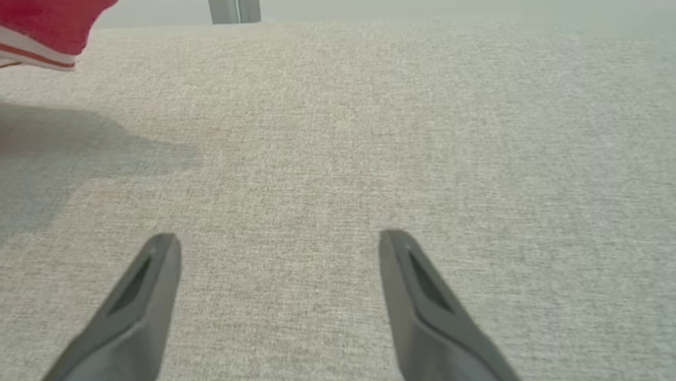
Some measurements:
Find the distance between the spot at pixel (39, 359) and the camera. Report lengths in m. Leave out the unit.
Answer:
0.159
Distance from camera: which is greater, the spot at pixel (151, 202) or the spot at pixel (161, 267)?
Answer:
spot at pixel (151, 202)
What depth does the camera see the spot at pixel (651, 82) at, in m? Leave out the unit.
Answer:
0.303
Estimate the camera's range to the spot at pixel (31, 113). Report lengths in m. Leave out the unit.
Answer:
0.278
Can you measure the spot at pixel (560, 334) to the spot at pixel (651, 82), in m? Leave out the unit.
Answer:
0.193
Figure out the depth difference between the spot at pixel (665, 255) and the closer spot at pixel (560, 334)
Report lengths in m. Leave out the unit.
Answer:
0.028
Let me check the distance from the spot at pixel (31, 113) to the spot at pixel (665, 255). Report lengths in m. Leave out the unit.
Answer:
0.320
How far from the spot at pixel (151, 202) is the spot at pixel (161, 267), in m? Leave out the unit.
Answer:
0.135
